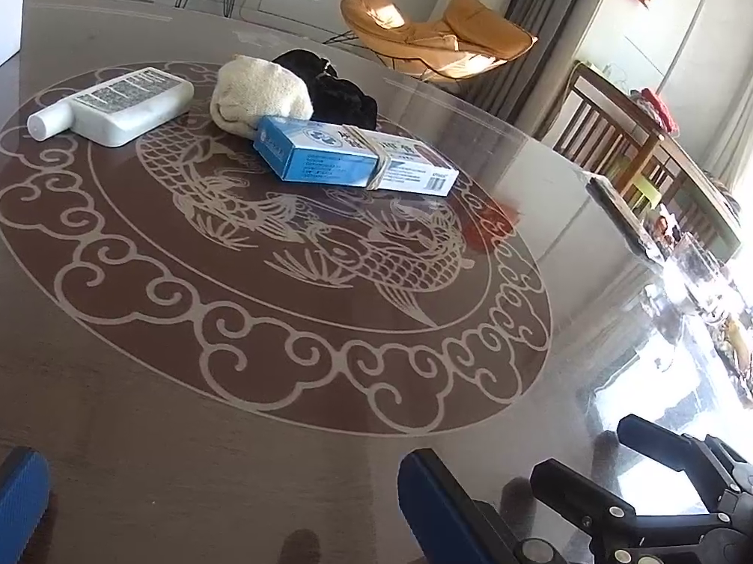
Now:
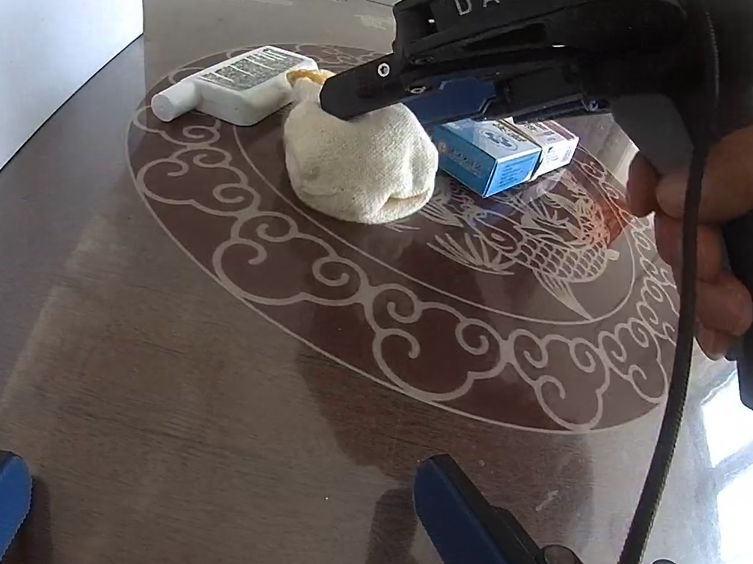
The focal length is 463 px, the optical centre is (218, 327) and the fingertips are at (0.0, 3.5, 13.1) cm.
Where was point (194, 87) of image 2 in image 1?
[68, 108]
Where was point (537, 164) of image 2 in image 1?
[375, 170]
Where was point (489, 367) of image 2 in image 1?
[319, 377]
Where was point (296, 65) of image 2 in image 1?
[173, 87]
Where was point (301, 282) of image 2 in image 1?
[134, 302]
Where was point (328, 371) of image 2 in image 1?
[155, 385]
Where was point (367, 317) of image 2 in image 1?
[195, 334]
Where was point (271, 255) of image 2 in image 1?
[108, 277]
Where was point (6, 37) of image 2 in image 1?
out of view
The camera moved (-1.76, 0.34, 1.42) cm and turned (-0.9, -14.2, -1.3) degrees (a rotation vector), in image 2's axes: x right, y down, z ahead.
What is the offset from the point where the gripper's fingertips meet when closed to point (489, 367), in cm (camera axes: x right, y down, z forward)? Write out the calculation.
Match in image 1: (319, 377)
Lens distortion: too large to triangulate
Estimated depth ≈ 14.3 cm
Right of the camera ≈ 9.6 cm
Down from the camera ≈ 1.4 cm
Offset = (right, down, depth) − fingertips = (9.6, 1.4, 14.3) − (0.0, 3.5, 13.1) = (9.6, -2.1, 1.2) cm
Between the fingers? no
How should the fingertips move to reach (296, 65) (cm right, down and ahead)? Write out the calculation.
Match in image 1: (173, 87)
Lens distortion: too large to triangulate
Estimated depth ≈ 24.6 cm
Right of the camera ≈ 4.8 cm
Down from the camera ≈ -15.9 cm
Offset = (right, down, depth) − fingertips = (4.8, -15.9, 24.6) − (0.0, 3.5, 13.1) = (4.8, -19.4, 11.5) cm
Between the fingers? no
